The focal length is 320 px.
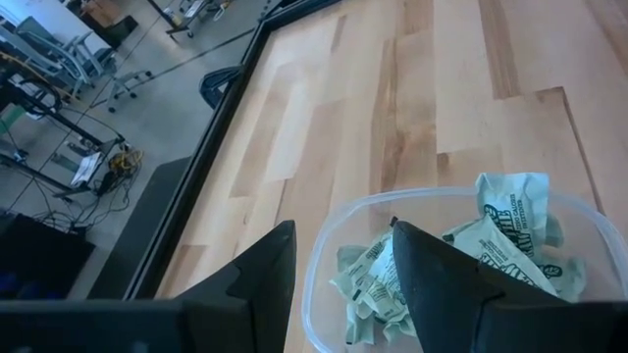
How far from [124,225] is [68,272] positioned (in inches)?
16.35

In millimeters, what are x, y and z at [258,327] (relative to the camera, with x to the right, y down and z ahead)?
(-11, 29, 61)

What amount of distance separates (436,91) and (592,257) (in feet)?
0.558

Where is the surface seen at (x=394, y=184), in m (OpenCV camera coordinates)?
(0.061, 0.004, 0.248)

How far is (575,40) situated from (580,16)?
0.027 metres

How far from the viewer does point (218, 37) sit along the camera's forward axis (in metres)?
3.407

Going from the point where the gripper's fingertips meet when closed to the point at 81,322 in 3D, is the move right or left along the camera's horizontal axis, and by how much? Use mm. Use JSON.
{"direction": "left", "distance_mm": 36}

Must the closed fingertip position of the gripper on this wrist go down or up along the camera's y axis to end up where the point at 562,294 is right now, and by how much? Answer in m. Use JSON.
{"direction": "down", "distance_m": 0.034}

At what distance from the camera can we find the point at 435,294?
76 mm

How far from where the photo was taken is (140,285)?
0.310 m

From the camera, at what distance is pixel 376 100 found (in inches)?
12.27

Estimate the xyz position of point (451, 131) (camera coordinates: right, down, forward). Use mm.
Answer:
(106, -37, 247)

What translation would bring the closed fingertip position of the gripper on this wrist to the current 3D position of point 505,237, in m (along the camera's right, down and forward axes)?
(0.077, 0.008, 0.036)

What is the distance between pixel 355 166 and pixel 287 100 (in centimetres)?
15.9

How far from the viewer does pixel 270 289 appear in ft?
0.227

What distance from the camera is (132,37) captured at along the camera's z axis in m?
4.439

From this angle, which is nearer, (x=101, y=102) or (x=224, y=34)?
(x=224, y=34)

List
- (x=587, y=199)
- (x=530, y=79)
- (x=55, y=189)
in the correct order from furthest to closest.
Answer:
(x=55, y=189) → (x=530, y=79) → (x=587, y=199)

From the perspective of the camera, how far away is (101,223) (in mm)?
2354

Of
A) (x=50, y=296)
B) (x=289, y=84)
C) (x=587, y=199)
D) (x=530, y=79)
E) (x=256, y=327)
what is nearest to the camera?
(x=256, y=327)

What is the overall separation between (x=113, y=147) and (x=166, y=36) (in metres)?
2.095

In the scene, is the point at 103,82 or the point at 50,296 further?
the point at 103,82

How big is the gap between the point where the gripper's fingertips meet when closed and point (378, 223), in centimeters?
13.2

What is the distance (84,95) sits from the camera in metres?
3.586

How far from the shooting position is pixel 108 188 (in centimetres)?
262.6

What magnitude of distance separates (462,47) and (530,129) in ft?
0.384
